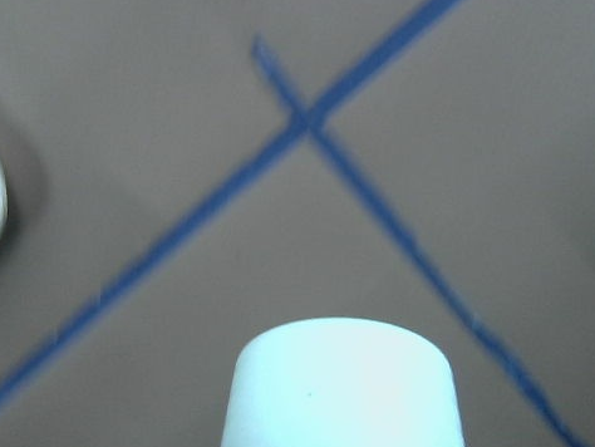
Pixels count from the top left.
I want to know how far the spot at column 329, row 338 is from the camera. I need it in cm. The spot at column 329, row 338 appears at a camera distance of 13.4 centimetres.
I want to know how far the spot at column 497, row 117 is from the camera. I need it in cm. The spot at column 497, row 117 appears at a camera distance of 26.1 centimetres.
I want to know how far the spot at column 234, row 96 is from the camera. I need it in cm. The spot at column 234, row 96 appears at a camera distance of 25.7 centimetres.
